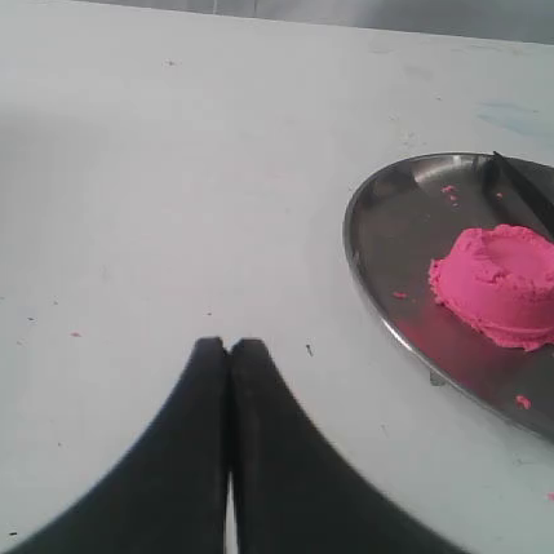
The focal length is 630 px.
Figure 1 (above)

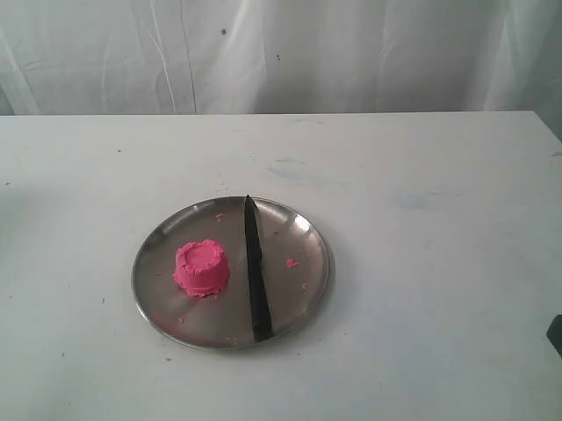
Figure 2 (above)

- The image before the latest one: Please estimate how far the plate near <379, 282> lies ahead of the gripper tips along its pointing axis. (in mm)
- I'd say 231 millimetres.
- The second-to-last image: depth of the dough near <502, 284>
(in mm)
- 332 millimetres from the camera.
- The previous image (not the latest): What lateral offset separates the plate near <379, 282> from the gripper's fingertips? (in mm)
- I'd say 89 millimetres to the right.
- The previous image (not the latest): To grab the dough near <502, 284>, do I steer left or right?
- I'd say right.
